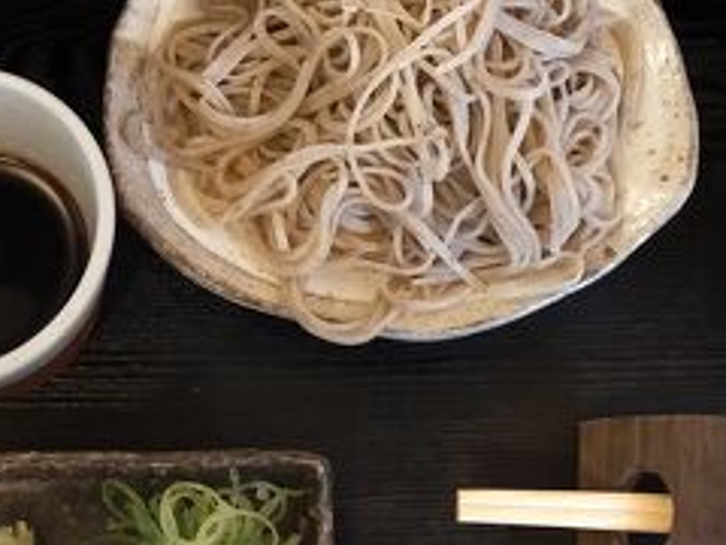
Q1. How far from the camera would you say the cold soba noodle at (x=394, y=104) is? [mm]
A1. Around 476 millimetres

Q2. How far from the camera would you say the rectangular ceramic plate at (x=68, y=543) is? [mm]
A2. Around 426 millimetres

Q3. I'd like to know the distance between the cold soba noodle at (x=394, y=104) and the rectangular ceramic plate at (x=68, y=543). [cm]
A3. Around 14.4 centimetres

